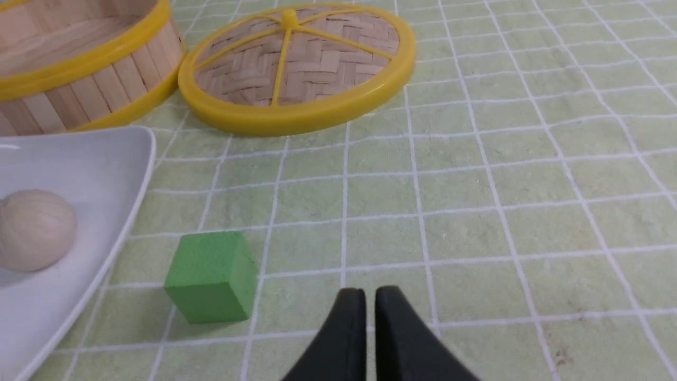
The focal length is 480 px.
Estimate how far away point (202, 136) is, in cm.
40.1
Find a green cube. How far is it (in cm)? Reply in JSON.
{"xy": [211, 275], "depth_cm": 24.3}
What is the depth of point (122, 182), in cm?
35.4
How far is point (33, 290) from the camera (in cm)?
29.4
